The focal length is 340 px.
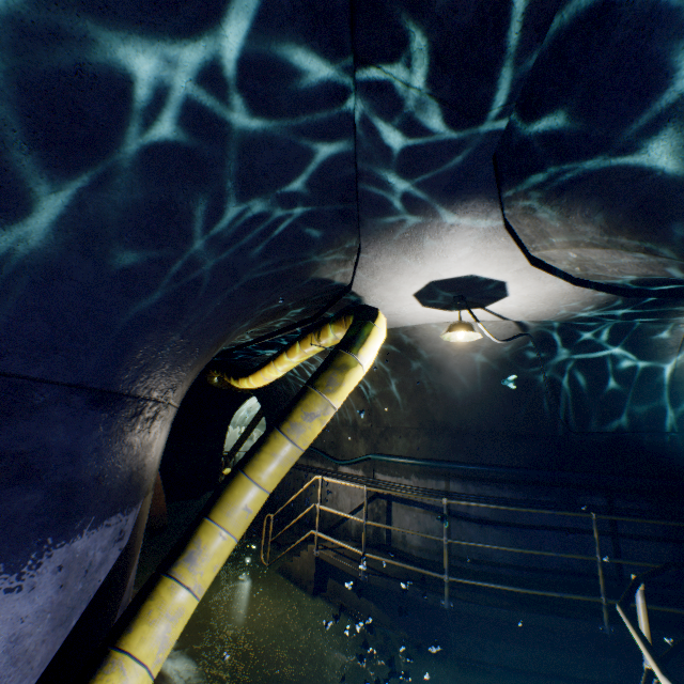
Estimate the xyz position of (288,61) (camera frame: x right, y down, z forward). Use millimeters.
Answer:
(-261, -1355, 1652)

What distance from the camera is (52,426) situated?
6.61 feet

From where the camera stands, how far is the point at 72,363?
2.04 m

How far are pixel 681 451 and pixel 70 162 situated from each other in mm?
8186

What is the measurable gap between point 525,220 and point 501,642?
207 inches

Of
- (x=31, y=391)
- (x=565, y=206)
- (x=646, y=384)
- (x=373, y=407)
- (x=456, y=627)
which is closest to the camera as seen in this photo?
(x=31, y=391)

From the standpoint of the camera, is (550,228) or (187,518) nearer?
(550,228)

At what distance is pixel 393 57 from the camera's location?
1.59m

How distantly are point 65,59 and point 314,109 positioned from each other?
1.13 metres

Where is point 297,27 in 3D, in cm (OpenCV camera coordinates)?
(-20, -141, 153)

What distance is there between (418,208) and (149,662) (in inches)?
141

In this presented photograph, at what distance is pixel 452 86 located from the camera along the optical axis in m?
1.70

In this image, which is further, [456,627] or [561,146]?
[456,627]

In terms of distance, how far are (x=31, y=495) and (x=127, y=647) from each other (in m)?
1.15

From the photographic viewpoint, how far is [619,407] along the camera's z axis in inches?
224

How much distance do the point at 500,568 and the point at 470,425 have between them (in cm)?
228

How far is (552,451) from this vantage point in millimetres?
5891

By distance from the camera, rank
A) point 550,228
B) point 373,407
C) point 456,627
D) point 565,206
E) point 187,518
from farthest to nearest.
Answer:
1. point 187,518
2. point 373,407
3. point 456,627
4. point 550,228
5. point 565,206

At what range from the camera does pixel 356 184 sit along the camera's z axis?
2561 mm

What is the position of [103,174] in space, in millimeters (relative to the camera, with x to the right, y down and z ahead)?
(-1149, -804, 1645)

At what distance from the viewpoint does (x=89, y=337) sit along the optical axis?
6.85 feet

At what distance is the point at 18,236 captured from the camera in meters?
1.52

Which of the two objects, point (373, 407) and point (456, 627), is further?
point (373, 407)
